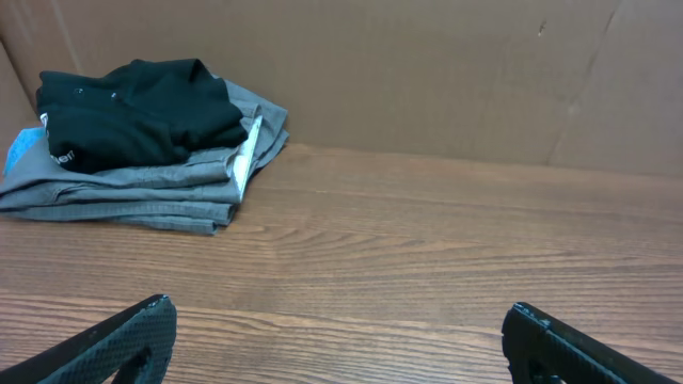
Question: How far forward is the fabric at (151, 113), measured from the fingertips along where the gripper points (millimeters)? Answer in a sentence.
Answer: The forward distance from the fingertips along the approach axis to the fabric at (151, 113) is 335 millimetres.

Question: Give the lateral move that would center the gripper on the fabric at (151, 113). I need it in millimeters. Answer in a sentence.
Answer: The sideways correction needed to align the end effector with the fabric at (151, 113) is 226 millimetres to the left.

